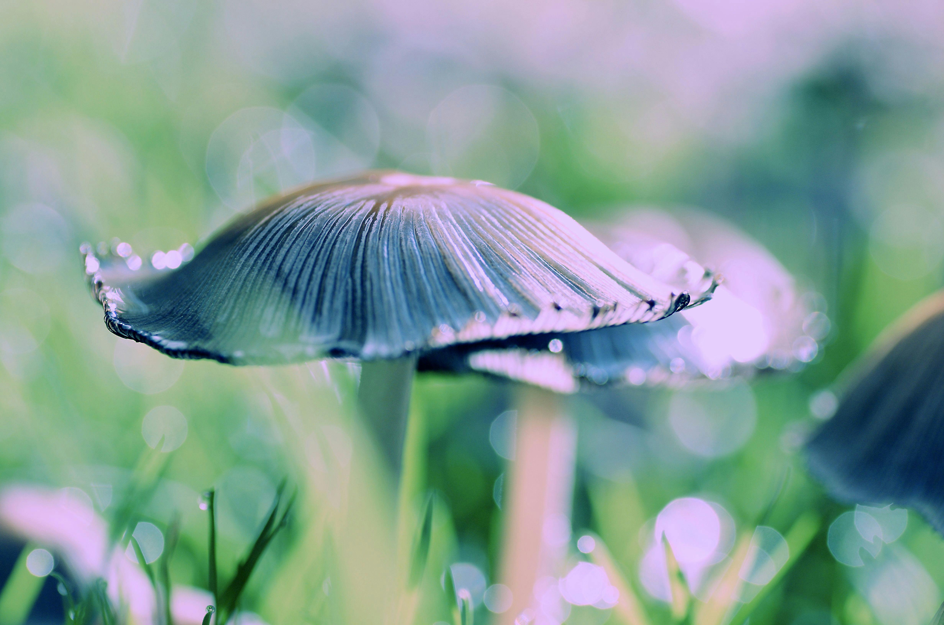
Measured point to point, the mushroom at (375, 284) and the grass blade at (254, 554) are two centimetres apart.
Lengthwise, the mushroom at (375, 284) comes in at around three centimetres.
